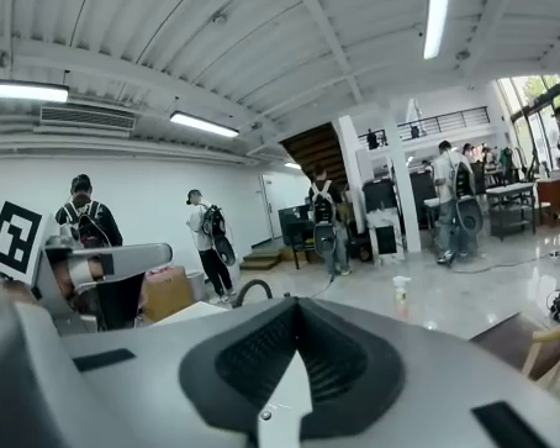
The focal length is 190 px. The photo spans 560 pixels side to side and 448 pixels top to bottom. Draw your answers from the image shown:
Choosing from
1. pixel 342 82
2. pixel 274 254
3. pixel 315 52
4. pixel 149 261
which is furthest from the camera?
pixel 274 254

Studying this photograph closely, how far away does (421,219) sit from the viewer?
278.2 cm

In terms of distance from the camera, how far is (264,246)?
5101mm

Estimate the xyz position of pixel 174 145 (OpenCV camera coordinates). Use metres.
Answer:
(-1.889, -1.347, 2.942)

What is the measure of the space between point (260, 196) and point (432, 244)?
14.242 ft

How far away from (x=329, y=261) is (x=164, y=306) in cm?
234.1

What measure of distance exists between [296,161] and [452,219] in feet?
12.024

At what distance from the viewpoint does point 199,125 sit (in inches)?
92.11

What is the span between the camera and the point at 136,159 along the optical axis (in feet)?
9.102

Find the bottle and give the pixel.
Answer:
(400, 293)

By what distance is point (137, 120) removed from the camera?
7.597 feet

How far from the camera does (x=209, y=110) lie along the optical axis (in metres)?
2.545

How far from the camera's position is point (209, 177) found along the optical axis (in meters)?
3.994

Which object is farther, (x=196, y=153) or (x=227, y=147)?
(x=227, y=147)

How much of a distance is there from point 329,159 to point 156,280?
4.230 meters

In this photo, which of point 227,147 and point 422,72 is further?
point 227,147

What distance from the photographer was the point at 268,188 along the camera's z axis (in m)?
5.406

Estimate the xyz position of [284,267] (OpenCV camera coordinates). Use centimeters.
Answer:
(8.0, 86.5, 371.8)
